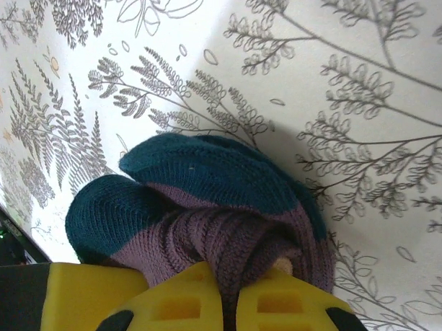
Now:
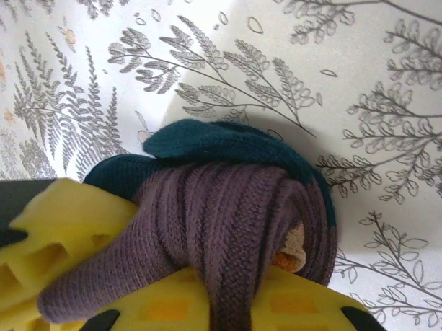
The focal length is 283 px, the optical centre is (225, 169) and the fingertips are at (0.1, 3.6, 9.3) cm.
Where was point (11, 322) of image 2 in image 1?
out of view
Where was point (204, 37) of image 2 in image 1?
[168, 67]
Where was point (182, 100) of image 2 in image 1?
[154, 124]
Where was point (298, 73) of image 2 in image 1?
[251, 101]
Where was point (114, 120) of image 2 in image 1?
[98, 141]
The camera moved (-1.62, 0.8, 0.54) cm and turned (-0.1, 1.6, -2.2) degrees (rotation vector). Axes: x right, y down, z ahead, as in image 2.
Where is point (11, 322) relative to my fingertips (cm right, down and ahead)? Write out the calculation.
In image 1: out of view, so can't triangulate
Estimated depth: about 8.7 cm
Right of the camera = (x - centre x) * depth / focal length = (11 - 225) * 8.7 / 283 = -6.6 cm
Down from the camera = (y - centre y) * depth / focal length = (322 - 169) * 8.7 / 283 = 4.7 cm
Offset = (right, down, depth) - fingertips = (-6.6, 4.7, 8.7) - (0.1, 3.6, 9.3) = (-6.7, 1.1, -0.6) cm
Would closing now pinch that exact spot? no
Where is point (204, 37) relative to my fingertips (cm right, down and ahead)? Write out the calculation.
In image 1: (168, 67)
Lens distortion: small
Without the rotation = (168, 67) rotated by (0.1, -1.6, 2.2) degrees = (164, 64)
Disparity in x = 164 - 204 = -40 px
Pixels from centre = 164 - 225 = -61 px
Depth = (focal length * move right - pixels from centre * move ahead) / disparity = (283 * (-1.62) - (-61) * 0.54) / (-40) = (-458.46 - (-32.94)) / (-40) = -425.52 / (-40) = 10.6 cm
Right of the camera = (x - centre x) * depth / focal length = (204 - 225) * 10.6 / 283 = -0.8 cm
Down from the camera = (y - centre y) * depth / focal length = (37 - 169) * 10.6 / 283 = -4.9 cm
Offset = (right, down, depth) - fingertips = (-0.8, -4.9, 10.6) - (0.1, 3.6, 9.3) = (-0.9, -8.5, 1.3) cm
Would closing now pinch that exact spot? no
